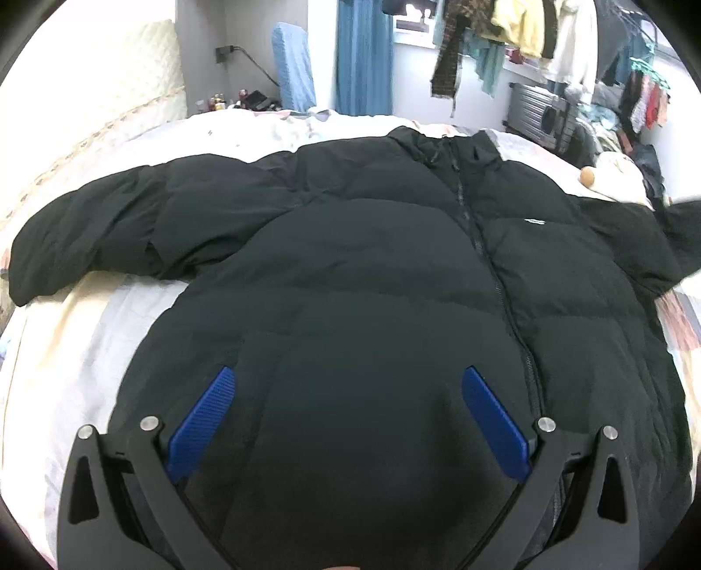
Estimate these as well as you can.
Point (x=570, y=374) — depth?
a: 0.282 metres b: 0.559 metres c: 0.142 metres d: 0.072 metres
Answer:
c
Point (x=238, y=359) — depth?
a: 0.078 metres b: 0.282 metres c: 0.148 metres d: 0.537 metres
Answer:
c
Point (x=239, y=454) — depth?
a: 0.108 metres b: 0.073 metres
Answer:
a
